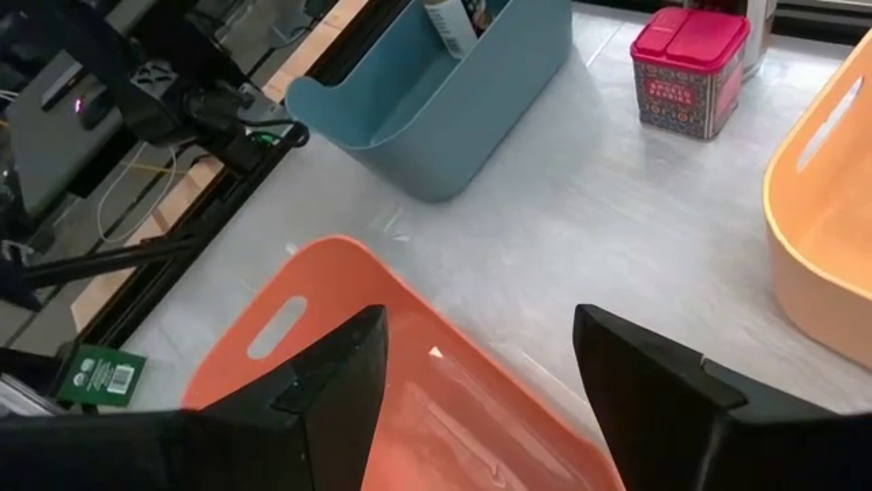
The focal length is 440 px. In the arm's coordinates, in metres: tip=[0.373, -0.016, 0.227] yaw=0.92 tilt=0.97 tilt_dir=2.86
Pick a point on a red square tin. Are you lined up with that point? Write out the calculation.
Red square tin: pixel (688, 45)
Where the gripper would land if it went straight down: (624, 433)
Gap right in the image ≈ 0.097 m
Gap up in the image ≈ 0.229 m
Image right, in the arm's axes = (cos(yaw), sin(yaw)) = (cos(0.92), sin(0.92)) = (0.606, 0.796)
Image up, in the arm's axes = (-sin(yaw), cos(yaw)) = (-0.796, 0.606)
Move = gap right × image right + gap up × image up = 0.097 × (0.606, 0.796) + 0.229 × (-0.796, 0.606) = (-0.124, 0.216) m
New position = tip + move = (0.373, -0.016) + (-0.124, 0.216) = (0.249, 0.200) m
Length of the move = √((-0.124)² + 0.216²) = 0.249 m
Lined up (within 0.02 m)? 0.249 ≥ 0.02, so no
